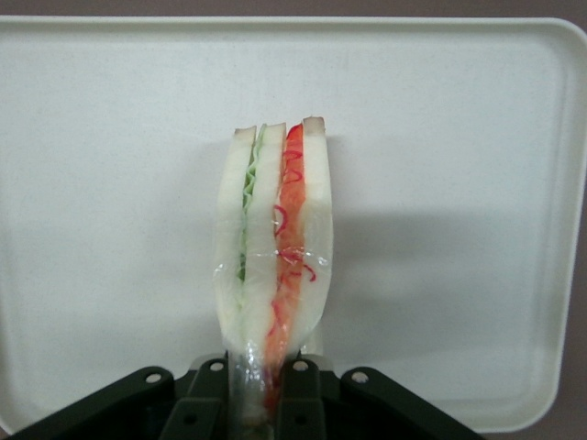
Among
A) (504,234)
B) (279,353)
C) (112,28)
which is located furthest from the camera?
(504,234)

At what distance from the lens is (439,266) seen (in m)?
0.232

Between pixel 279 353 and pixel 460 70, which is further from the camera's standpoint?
pixel 460 70

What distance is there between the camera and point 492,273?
0.233 meters

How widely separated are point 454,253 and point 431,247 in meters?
0.016

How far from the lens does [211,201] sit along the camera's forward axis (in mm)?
221

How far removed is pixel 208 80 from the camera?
8.24 inches

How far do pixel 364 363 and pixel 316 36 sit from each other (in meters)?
0.211

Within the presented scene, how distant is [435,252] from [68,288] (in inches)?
9.38

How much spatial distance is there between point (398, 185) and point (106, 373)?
0.230 metres

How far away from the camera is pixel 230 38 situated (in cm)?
20.6

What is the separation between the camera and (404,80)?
0.697ft

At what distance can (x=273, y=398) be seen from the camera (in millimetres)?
112

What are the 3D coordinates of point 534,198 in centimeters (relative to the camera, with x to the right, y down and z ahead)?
(15.2, -1.7, 22.6)

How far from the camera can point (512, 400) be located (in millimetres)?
249

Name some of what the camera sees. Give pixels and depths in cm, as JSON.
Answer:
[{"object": "tray", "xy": [110, 182], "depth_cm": 21.8}, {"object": "sandwich", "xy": [275, 266], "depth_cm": 13.0}]

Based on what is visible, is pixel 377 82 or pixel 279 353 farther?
pixel 377 82

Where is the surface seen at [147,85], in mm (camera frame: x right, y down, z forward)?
(-88, -82, 209)
